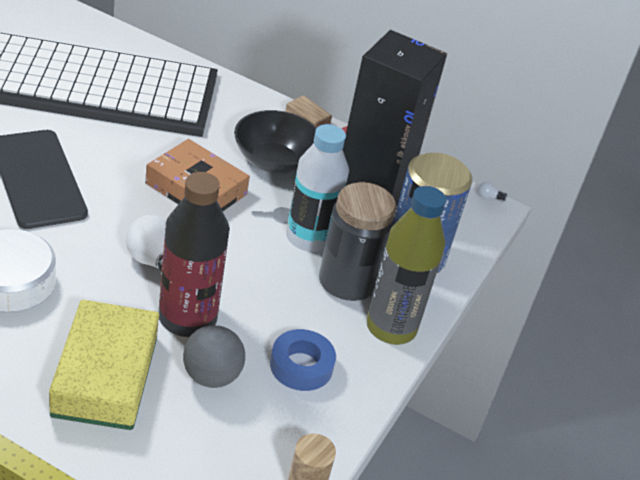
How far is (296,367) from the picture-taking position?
39.20 inches

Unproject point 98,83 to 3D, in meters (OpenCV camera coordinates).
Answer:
(-0.263, -0.186, 1.276)

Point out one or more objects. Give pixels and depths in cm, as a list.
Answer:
- phone [39, 180]: 114.6 cm
- keyboard [105, 85]: 127.6 cm

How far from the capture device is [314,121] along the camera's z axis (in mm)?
1278

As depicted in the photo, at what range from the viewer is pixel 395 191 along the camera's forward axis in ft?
3.843

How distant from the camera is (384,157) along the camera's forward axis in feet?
3.742

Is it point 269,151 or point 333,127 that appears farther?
point 269,151

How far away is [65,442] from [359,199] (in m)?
0.353

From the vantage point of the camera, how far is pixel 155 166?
3.811 feet

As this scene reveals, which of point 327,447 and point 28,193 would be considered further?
point 28,193

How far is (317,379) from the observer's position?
0.994 metres

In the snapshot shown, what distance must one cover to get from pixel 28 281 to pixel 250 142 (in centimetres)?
34.9

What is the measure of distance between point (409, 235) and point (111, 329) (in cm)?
28.3

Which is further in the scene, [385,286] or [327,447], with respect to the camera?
[385,286]

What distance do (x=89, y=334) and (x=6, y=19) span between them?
58.4 centimetres

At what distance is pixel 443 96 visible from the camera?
65.84 inches

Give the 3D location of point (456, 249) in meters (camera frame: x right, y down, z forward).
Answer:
(0.150, 0.010, 1.183)

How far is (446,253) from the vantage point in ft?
3.703
